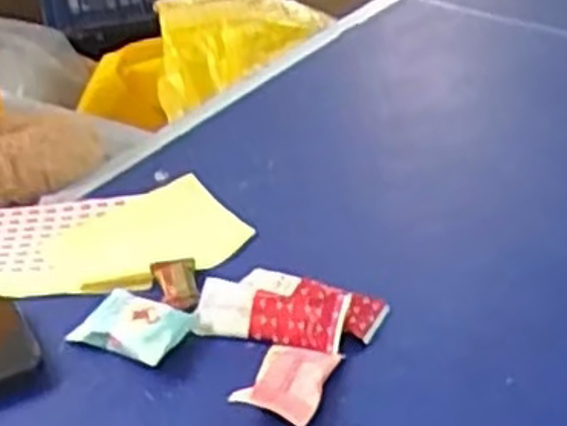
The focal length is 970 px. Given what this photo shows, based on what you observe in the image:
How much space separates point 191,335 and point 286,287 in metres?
0.064

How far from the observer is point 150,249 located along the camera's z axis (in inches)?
24.55

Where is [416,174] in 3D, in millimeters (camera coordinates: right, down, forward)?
(98, -28, 710)

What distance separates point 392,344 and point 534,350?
8.1 centimetres

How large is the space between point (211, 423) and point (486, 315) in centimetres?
17.7

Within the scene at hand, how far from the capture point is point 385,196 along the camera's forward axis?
2.249ft

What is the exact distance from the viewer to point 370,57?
2.868ft

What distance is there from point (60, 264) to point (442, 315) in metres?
0.252

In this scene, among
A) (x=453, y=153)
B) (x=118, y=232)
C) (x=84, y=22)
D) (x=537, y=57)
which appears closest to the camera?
(x=118, y=232)

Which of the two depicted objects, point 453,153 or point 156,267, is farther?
point 453,153

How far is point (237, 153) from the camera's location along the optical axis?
738 millimetres

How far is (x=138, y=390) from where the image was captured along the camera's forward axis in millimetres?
536

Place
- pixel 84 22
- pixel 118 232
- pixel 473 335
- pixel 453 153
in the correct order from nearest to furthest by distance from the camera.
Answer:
pixel 473 335
pixel 118 232
pixel 453 153
pixel 84 22

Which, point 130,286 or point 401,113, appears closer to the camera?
point 130,286

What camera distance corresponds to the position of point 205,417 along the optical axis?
50.7 centimetres

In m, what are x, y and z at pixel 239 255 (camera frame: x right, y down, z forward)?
(-0.028, 0.028, 0.630)

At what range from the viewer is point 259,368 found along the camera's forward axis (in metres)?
0.528

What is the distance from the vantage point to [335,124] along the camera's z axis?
756 millimetres

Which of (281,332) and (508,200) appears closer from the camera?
(281,332)

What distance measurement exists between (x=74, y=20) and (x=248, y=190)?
87.3 cm

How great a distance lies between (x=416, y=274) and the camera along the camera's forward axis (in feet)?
1.982

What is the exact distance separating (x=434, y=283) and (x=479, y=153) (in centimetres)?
16.6

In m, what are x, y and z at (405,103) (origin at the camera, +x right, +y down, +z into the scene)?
(0.102, -0.092, 0.811)
